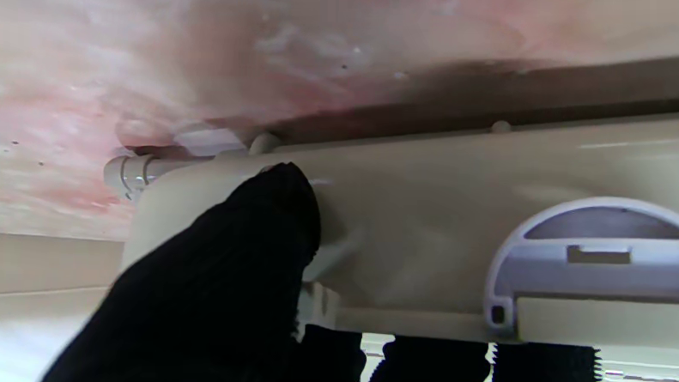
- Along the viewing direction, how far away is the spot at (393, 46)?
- about 12.4 centimetres
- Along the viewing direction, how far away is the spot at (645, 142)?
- about 11.0 centimetres
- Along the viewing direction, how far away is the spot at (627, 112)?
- about 15.1 centimetres
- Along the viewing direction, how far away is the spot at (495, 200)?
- about 11.4 centimetres
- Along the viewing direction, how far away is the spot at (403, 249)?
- about 12.0 centimetres
